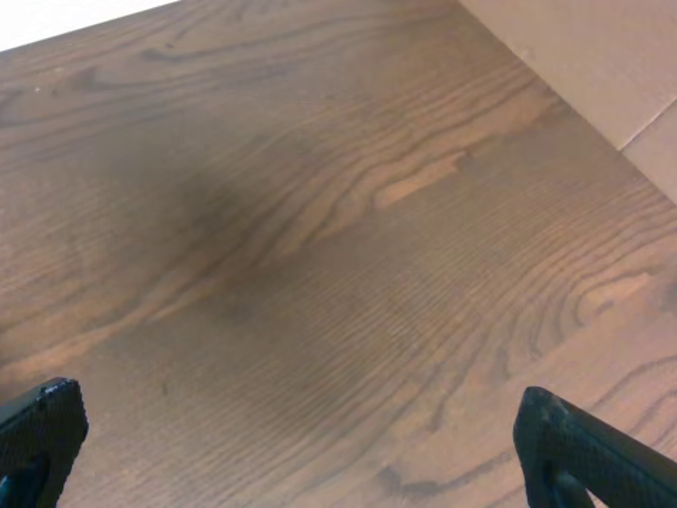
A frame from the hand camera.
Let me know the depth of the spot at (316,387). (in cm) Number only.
34.9
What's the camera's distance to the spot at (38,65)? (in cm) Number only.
44.4
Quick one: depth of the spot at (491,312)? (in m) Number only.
0.403
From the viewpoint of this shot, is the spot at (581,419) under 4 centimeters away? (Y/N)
N
